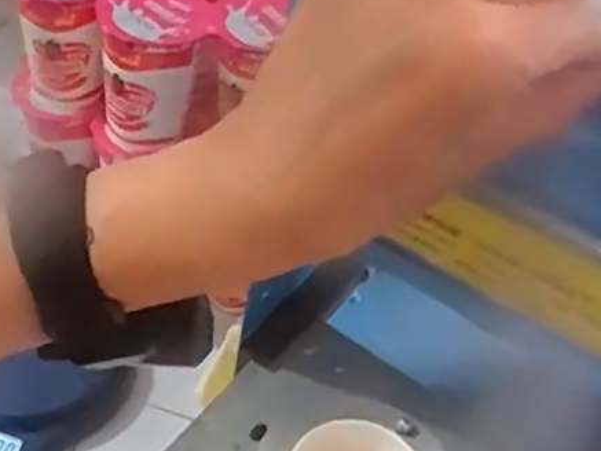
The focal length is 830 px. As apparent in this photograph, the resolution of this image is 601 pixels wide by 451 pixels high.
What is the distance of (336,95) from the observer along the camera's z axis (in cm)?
24.9

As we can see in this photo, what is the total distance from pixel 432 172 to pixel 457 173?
0.054ft

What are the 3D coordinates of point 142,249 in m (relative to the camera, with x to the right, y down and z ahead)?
(-0.052, 0.008, 0.261)

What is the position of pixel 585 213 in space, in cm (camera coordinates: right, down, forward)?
(10.0, -0.4, 32.8)

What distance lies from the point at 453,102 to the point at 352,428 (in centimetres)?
24.1

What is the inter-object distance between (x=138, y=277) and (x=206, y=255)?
2.4cm

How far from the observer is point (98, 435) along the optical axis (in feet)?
1.867

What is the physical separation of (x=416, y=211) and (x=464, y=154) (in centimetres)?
2.3

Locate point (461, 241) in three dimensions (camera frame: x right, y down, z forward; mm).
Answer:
(64, 7, 371)

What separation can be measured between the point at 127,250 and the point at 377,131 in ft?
0.279

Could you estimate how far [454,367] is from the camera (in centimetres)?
59.0

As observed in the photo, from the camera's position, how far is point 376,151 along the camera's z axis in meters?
0.249

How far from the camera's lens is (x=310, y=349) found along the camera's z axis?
0.489 metres

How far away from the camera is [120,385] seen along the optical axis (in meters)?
0.587

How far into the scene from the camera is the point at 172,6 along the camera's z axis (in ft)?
1.625

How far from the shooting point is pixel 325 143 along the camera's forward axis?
0.252m

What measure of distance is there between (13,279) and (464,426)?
0.281m

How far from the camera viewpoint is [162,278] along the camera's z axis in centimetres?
27.3

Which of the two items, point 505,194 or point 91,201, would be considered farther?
point 505,194
